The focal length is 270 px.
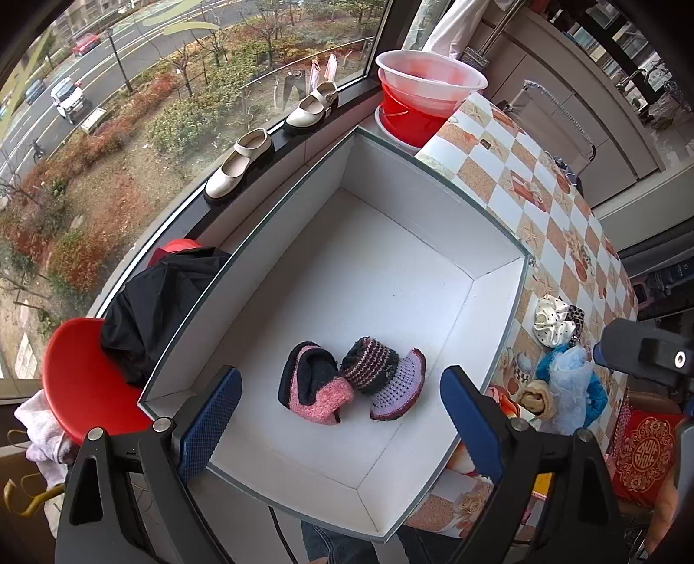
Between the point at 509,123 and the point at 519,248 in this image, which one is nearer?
the point at 519,248

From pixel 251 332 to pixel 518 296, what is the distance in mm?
248

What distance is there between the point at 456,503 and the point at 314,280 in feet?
1.085

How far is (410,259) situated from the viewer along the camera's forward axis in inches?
11.36

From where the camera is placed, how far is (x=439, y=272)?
0.292 metres

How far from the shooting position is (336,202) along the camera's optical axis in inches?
11.36

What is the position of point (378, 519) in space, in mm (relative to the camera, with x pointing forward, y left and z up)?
(160, -31, -184)

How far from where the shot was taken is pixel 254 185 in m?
0.720

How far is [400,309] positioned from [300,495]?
0.202m

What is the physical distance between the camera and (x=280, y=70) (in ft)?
3.291

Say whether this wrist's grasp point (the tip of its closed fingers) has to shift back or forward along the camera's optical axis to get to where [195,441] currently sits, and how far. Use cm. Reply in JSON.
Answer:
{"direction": "back", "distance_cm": 6.5}

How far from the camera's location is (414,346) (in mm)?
270

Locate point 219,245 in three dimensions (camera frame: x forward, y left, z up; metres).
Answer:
(0.772, 0.383, 0.161)

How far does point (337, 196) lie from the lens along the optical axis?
0.291 m

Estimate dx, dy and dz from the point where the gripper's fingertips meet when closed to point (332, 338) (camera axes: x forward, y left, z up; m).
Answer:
(0.126, 0.008, -0.006)

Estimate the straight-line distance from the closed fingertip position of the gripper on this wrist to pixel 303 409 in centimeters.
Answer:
8.5

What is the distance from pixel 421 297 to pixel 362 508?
225 mm

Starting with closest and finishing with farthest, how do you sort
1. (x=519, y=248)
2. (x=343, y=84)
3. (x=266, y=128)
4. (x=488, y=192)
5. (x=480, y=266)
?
(x=519, y=248) < (x=480, y=266) < (x=488, y=192) < (x=266, y=128) < (x=343, y=84)

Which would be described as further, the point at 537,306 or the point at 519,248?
the point at 537,306

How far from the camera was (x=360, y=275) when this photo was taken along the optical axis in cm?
27.5

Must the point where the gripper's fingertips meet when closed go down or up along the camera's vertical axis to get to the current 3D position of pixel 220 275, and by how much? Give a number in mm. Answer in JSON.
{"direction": "up", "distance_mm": 48}

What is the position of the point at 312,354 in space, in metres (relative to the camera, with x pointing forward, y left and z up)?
(0.209, 0.022, -0.047)

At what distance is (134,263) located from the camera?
557mm

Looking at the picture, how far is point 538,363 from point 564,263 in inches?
8.13

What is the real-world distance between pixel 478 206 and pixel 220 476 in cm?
29.1

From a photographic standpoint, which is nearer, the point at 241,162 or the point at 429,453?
the point at 429,453

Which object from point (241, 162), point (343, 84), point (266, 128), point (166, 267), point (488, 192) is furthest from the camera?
point (343, 84)
